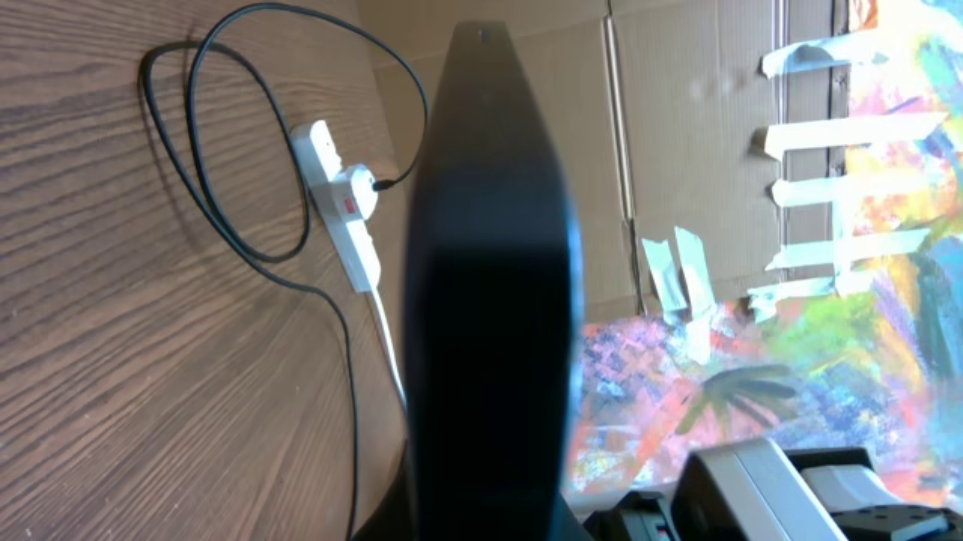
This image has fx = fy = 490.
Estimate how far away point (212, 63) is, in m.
0.38
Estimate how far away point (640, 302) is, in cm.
108.8
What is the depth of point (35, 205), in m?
0.22
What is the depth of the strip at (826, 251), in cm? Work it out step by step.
Actual size ≈ 32.1 cm
Edge pixels: (774, 258), (923, 240)
Size in pixels = √((923 - 774)² + (258 - 240)²) = 150 px
Depth = focal length × actual size / size in pixels = 490 × 32.1 / 150 = 104.9 cm
